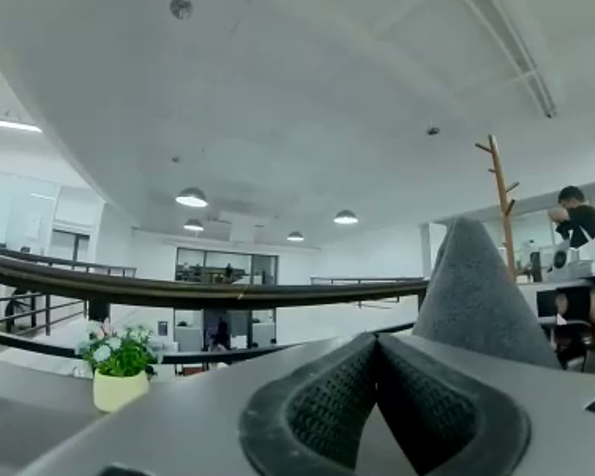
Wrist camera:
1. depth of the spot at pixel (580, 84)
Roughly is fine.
54 in
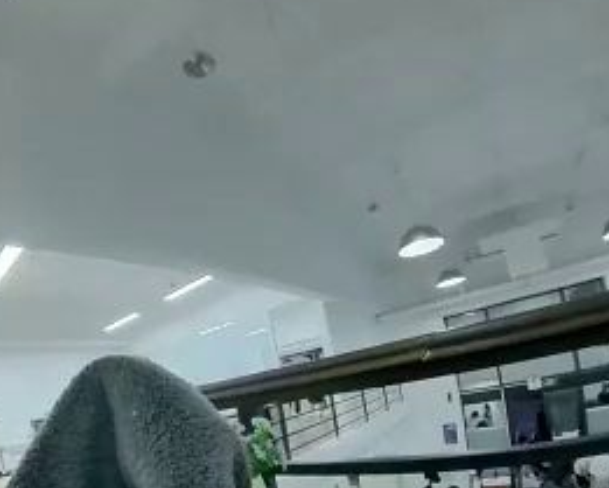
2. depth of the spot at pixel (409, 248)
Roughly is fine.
162 in
